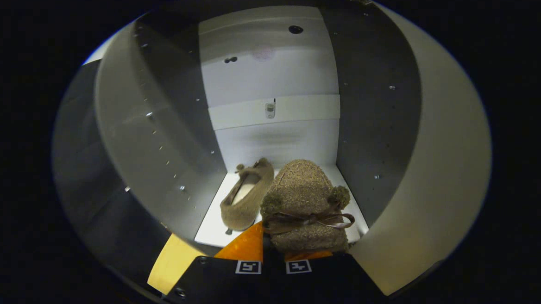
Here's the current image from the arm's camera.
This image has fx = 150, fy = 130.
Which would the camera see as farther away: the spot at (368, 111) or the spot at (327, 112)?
the spot at (327, 112)
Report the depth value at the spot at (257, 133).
~41.3 centimetres
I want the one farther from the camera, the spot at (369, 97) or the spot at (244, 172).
the spot at (244, 172)
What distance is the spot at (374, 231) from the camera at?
~16.7 centimetres
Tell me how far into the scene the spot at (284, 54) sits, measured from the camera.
~29.8 centimetres
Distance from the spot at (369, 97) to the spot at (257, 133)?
~29.8 centimetres
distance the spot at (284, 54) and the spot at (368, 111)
~25.2 centimetres
